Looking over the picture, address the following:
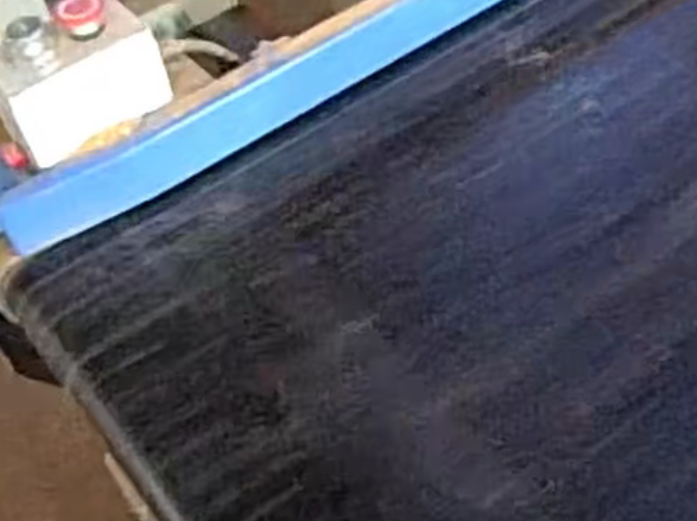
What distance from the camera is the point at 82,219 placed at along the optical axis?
0.886 metres

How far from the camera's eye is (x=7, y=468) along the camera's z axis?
1922 mm

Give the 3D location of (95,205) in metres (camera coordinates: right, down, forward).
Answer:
(-0.212, -0.047, 0.888)

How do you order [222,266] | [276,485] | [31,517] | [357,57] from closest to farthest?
[276,485] → [222,266] → [357,57] → [31,517]

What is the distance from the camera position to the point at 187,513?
0.716m

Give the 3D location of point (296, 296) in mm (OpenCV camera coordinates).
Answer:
(-41, 28, 819)

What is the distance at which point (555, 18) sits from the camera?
978 millimetres

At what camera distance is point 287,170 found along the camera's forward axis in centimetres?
91.3

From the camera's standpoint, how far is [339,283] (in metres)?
0.818

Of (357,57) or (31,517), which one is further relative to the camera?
(31,517)

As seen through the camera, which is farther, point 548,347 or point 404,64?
point 404,64

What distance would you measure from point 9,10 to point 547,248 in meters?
1.028

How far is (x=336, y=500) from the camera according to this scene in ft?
2.306

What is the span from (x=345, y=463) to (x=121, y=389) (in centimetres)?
18.8

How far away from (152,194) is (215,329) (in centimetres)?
16.0

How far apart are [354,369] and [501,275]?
0.135 m

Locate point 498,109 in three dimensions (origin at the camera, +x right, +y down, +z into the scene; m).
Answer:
(0.135, -0.137, 0.928)

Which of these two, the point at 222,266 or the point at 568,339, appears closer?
the point at 568,339

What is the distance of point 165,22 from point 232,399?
140.9 cm

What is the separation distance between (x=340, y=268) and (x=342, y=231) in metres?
0.039

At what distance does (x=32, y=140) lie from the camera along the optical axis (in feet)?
2.747

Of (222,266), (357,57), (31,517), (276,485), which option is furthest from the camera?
(31,517)

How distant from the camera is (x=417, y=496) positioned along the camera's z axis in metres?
0.696
